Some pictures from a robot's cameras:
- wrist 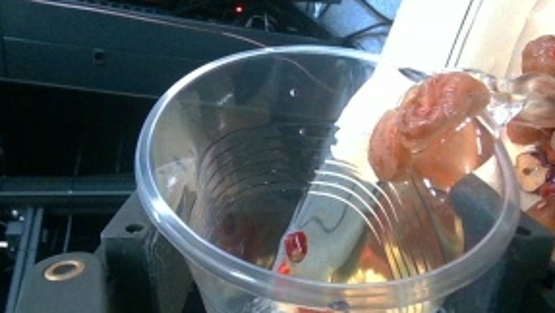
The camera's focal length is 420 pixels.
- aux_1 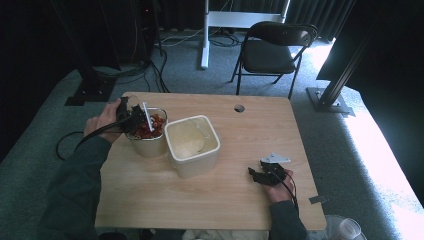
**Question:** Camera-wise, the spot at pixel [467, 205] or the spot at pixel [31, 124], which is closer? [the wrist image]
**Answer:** spot at pixel [467, 205]

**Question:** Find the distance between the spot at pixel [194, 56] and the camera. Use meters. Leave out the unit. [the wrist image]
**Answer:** 1.304

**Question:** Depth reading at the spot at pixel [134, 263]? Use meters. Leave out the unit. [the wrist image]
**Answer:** 0.076

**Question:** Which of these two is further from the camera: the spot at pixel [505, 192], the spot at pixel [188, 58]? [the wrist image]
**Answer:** spot at pixel [188, 58]

